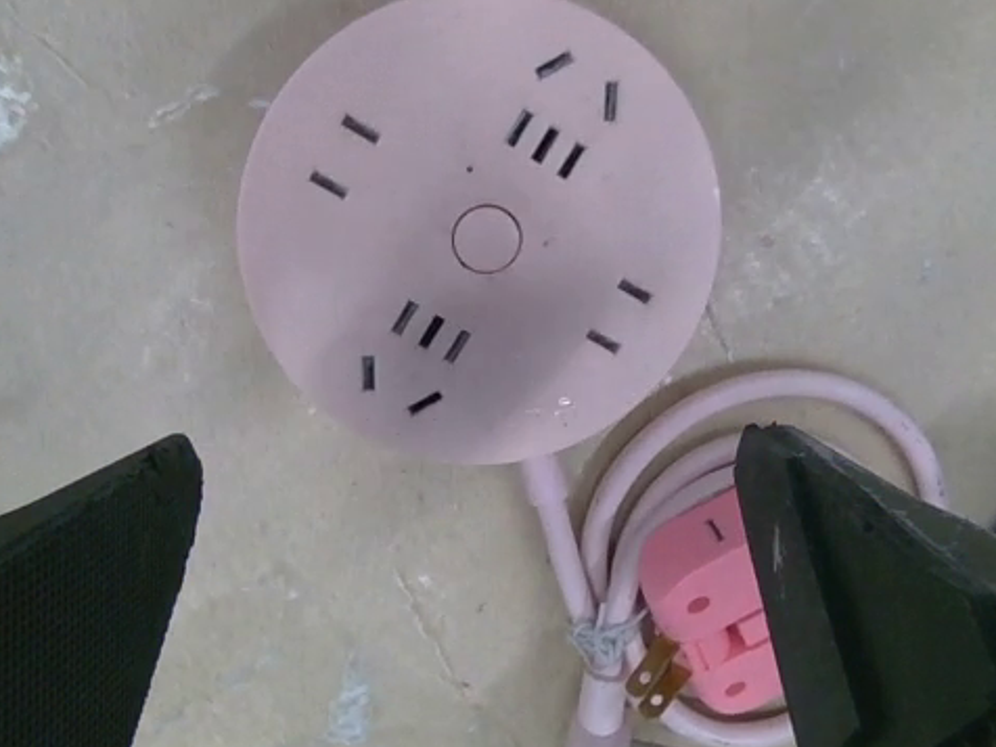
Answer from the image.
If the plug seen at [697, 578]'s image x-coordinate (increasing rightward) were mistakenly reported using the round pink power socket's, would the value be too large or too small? too small
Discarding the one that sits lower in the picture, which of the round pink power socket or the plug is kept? the round pink power socket
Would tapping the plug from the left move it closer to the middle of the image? no
